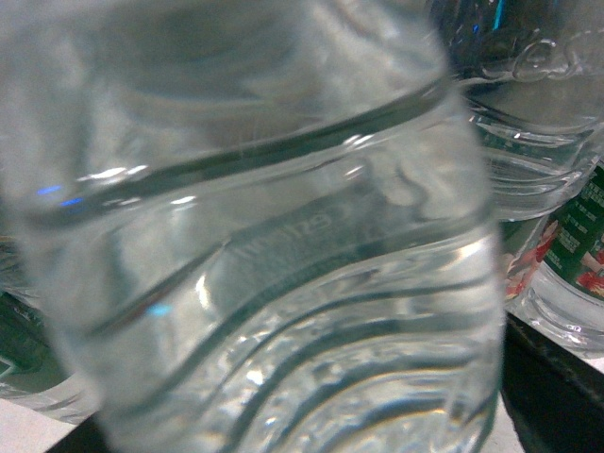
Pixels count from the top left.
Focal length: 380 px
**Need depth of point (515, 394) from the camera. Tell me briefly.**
Judging by eye, point (515, 394) is 0.078 m from the camera.

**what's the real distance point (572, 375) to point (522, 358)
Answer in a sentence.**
The direct distance between point (572, 375) and point (522, 358) works out to 0.010 m.

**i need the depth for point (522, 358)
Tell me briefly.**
In camera coordinates, point (522, 358) has a depth of 0.077 m.

